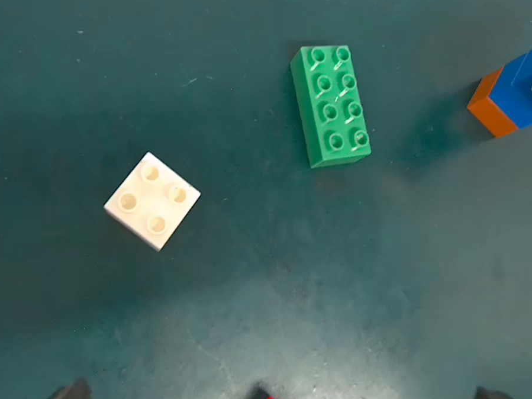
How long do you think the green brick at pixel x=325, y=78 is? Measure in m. 0.064 m.
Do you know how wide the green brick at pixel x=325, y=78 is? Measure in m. 0.034 m.
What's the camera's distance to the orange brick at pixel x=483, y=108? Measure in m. 0.267 m.
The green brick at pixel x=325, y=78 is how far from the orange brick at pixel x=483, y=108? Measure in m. 0.119 m.
